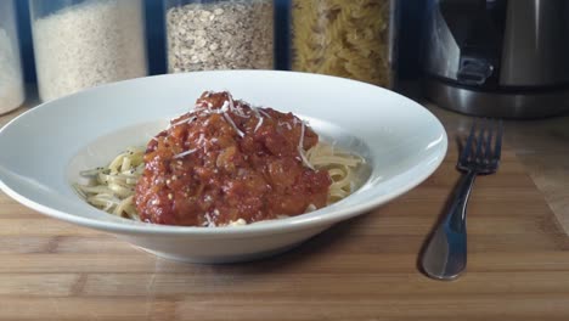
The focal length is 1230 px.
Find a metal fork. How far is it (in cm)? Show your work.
Location: (454, 221)
Edges: (435, 277), (491, 120)
Apparent size = sqrt((491 - 435)**2 + (277 - 120)**2) = 167 px
True size ~ 10.0 cm
Distance from the camera = focal length * true size / apparent size = 1230 * 10.0 / 167 = 73.7 cm
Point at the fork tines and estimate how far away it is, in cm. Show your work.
Location: (483, 144)
Edges: (471, 165), (495, 119)
Apparent size = sqrt((495 - 471)**2 + (165 - 119)**2) = 52 px
True size ~ 3.6 cm
Distance from the camera = focal length * true size / apparent size = 1230 * 3.6 / 52 = 85.2 cm
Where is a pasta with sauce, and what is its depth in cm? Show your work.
Location: (133, 167)
Edges: (74, 186), (359, 157)
Apparent size = sqrt((359 - 74)**2 + (186 - 157)**2) = 286 px
True size ~ 17.8 cm
Distance from the camera = focal length * true size / apparent size = 1230 * 17.8 / 286 = 76.6 cm
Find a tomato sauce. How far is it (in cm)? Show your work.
Location: (230, 165)
Edges: (142, 175), (325, 170)
Apparent size = sqrt((325 - 142)**2 + (175 - 170)**2) = 183 px
True size ~ 10.8 cm
Distance from the camera = focal length * true size / apparent size = 1230 * 10.8 / 183 = 72.6 cm
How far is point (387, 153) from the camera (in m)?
0.758
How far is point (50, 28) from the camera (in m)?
0.972
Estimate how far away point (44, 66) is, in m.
0.995
